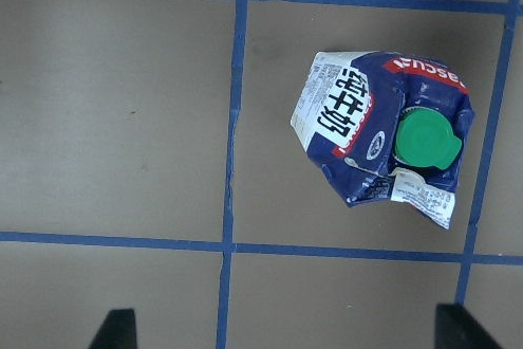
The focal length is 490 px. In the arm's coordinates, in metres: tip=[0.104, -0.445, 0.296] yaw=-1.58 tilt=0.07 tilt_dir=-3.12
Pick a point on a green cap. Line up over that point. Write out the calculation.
Green cap: pixel (426, 142)
Where the gripper would land: (259, 145)
Gap right in the picture ≈ 0.084 m
Gap up in the picture ≈ 0.037 m
Picture right, in the arm's axes = (cos(yaw), sin(yaw)) = (cos(-1.58), sin(-1.58)) = (-0.009, -1.000)
Picture up, in the arm's axes = (-sin(yaw), cos(yaw)) = (1.000, -0.009)
Move = gap right × picture right + gap up × picture up = 0.084 × (-0.009, -1.000) + 0.037 × (1.000, -0.009) = (0.036, -0.084) m
New position = tip + move = (0.104, -0.445) + (0.036, -0.084) = (0.140, -0.529) m
Distance to move = √(0.036² + (-0.084)²) = 0.091 m
Already lined up (within 0.02 m)? 0.091 ≥ 0.02, so no
